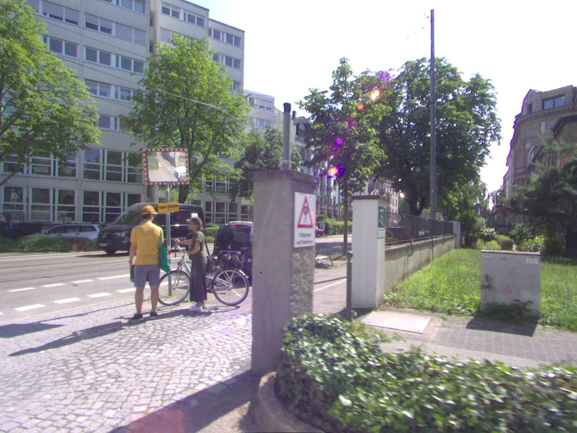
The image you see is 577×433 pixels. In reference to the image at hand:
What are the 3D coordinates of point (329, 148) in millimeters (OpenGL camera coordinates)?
(1816, 2878, -15614)

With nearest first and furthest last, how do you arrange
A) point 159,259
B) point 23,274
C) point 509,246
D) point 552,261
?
point 159,259 < point 23,274 < point 552,261 < point 509,246

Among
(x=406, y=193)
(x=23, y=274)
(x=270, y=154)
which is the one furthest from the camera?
(x=270, y=154)

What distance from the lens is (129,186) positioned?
33260mm

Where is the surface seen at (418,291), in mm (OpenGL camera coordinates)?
(2631, -1448, -7158)

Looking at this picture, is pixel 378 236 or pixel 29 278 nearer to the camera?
pixel 378 236

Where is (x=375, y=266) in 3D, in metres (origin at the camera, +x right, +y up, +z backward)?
(1.49, -0.82, -6.01)

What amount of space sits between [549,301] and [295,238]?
5.29m

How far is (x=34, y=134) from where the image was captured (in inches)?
706

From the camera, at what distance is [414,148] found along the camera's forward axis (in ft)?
88.2

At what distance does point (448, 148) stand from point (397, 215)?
26021 mm

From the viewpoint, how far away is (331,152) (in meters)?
15.7

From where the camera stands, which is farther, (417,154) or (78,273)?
(417,154)

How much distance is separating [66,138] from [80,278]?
12.3 meters

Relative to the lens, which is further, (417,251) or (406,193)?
(406,193)

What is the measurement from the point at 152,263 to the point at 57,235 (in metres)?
18.6

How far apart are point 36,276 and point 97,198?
28764 millimetres

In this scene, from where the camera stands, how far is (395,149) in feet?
93.6

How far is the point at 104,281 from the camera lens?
369 inches

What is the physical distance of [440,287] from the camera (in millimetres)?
7611

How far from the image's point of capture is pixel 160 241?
5.74 metres

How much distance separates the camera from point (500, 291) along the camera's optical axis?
561cm

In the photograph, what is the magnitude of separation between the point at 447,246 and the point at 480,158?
17.0 m
